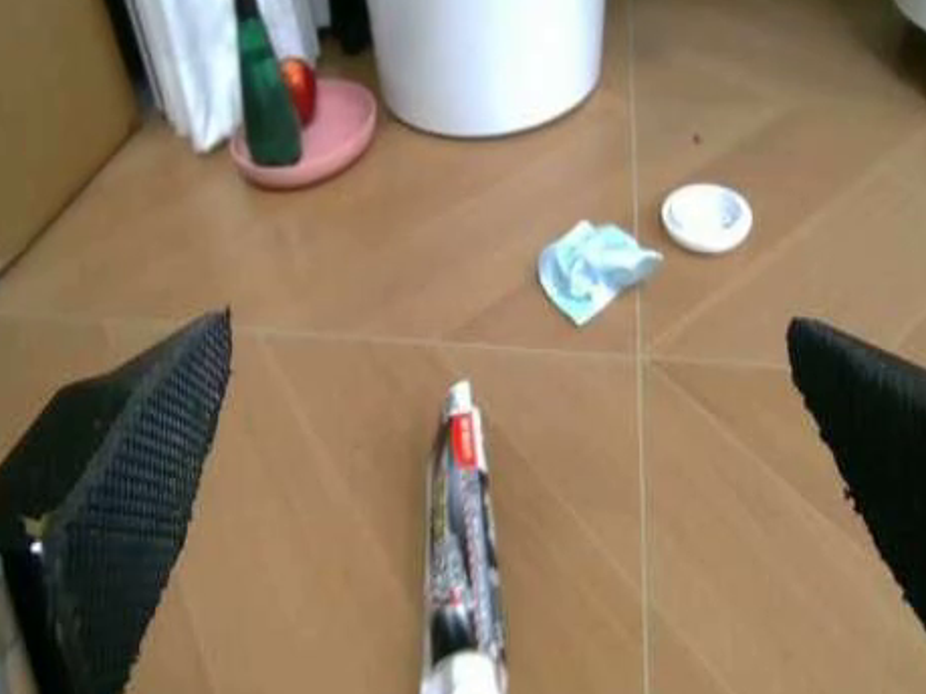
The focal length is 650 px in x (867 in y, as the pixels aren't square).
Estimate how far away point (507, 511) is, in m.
0.54
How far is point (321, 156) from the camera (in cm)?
91.1
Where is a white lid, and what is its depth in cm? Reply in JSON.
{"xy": [703, 214], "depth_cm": 72.6}
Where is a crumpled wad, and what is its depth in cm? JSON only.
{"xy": [594, 267], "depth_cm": 68.7}
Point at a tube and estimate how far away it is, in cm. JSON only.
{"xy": [465, 567], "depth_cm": 46.5}
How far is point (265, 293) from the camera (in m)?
0.76
